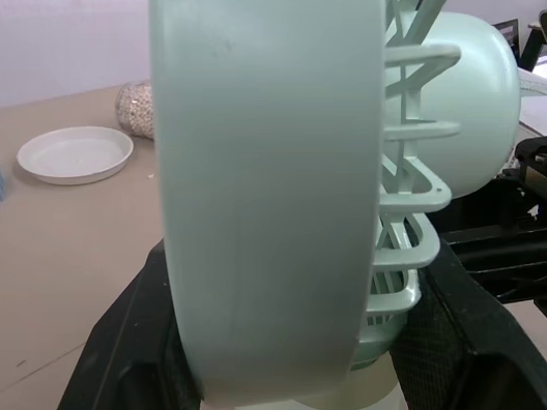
more distant: the point at <87, 184> or the point at <376, 331> = point at <87, 184>
more distant: the point at <140, 91> or the point at <147, 304> = point at <140, 91>
the point at <228, 276> z distance from camera (centimetres) = 6
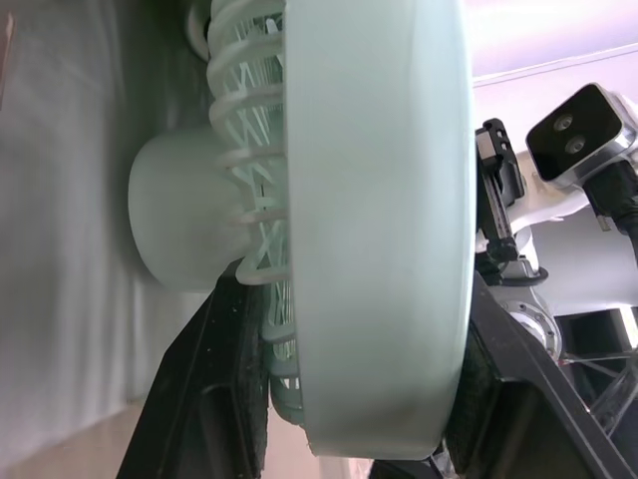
more distant: the point at <100, 55> or the point at <484, 179> = point at <484, 179>
more distant: the point at <103, 156> or the point at <5, 321> = point at <103, 156>
the point at <263, 406> z distance from camera (centimetres) = 7
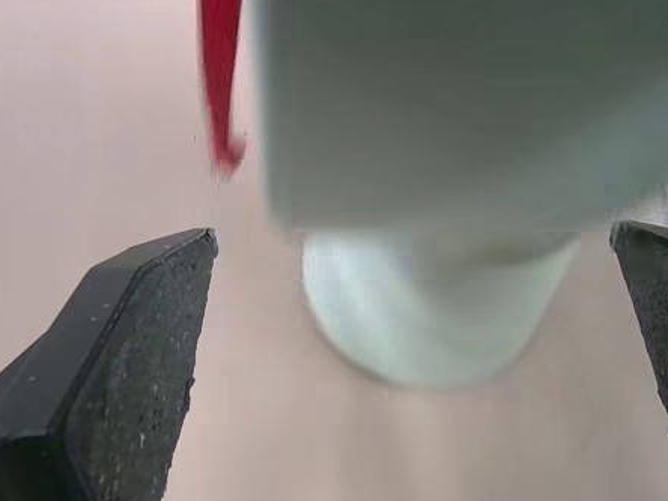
more distant: the point at <406, 369> or the point at <75, 358> = point at <406, 369>
more distant: the point at <100, 289> or the point at <664, 208> = point at <664, 208>
the point at <437, 456> z distance from camera (centimetres) = 17
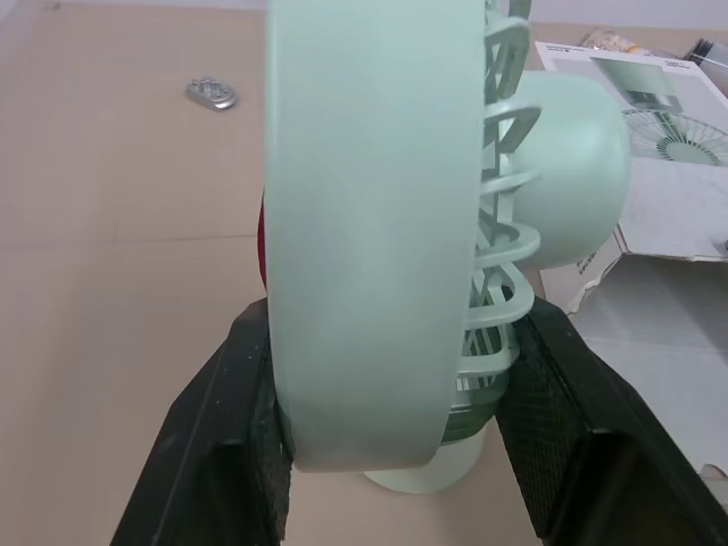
more distant: the point at <371, 377> or the point at <658, 84> = point at <658, 84>
more distant: the point at <648, 122> or the point at <411, 491> = point at <648, 122>
the point at <532, 383> z distance from camera (centimetres) = 7
